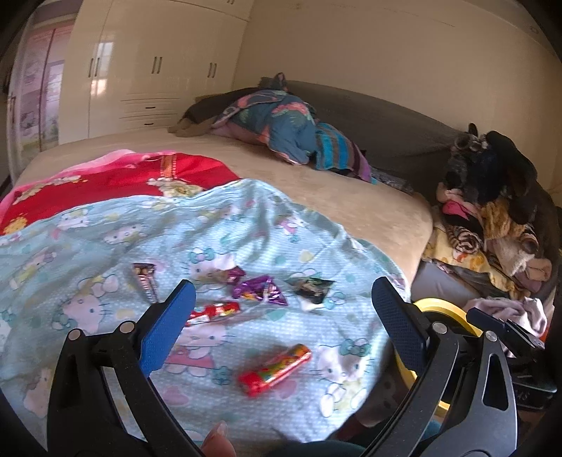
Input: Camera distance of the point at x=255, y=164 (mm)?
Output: 1020 mm
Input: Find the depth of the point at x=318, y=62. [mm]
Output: 1808 mm
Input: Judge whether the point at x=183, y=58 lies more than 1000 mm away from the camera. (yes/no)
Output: yes
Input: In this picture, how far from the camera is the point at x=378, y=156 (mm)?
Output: 1503 mm
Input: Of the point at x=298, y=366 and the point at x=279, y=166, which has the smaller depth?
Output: the point at x=298, y=366
